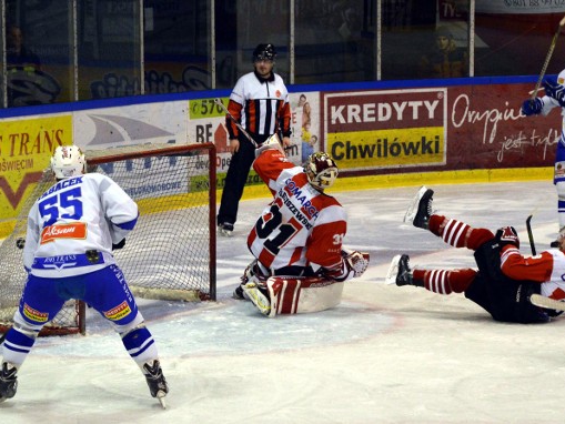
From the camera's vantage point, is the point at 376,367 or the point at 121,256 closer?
the point at 376,367

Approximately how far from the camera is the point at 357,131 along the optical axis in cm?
2768

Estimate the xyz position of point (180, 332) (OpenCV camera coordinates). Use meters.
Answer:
(-0.60, 0.71, 16.03)

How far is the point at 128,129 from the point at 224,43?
3.04 meters

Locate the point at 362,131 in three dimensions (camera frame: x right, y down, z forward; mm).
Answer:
(815, -820, 27719)

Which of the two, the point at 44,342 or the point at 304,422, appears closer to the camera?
the point at 304,422

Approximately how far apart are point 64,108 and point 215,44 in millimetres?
3973

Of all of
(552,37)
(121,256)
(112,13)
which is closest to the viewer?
(121,256)

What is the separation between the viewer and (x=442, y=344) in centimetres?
1546

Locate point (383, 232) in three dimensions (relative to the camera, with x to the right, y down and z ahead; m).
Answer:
(0.85, 0.17, 22.75)

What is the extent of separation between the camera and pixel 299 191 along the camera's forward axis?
655 inches

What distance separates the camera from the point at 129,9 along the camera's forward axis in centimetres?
2549

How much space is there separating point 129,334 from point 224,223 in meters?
9.53

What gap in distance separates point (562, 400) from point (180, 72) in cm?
1358

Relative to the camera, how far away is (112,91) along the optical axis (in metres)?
25.1

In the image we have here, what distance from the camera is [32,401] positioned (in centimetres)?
1325

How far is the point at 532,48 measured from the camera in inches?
1220

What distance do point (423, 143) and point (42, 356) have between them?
45.3 feet

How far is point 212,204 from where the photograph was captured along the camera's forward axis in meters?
17.9

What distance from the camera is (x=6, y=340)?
12.9 metres

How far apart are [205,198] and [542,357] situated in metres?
4.73

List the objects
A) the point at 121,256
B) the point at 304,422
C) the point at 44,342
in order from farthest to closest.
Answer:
the point at 121,256 → the point at 44,342 → the point at 304,422

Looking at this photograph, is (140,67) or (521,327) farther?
(140,67)
